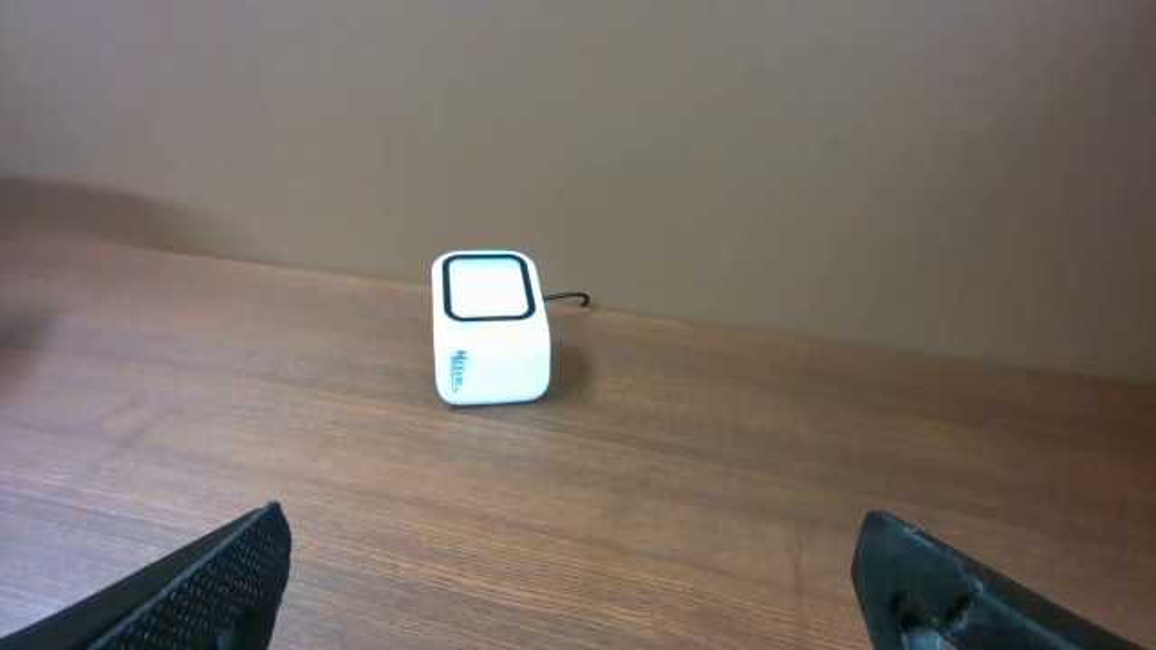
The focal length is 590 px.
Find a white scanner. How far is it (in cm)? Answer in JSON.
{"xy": [492, 327], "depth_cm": 44.8}
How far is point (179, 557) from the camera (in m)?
0.074
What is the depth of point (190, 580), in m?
0.071
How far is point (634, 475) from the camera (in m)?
0.396
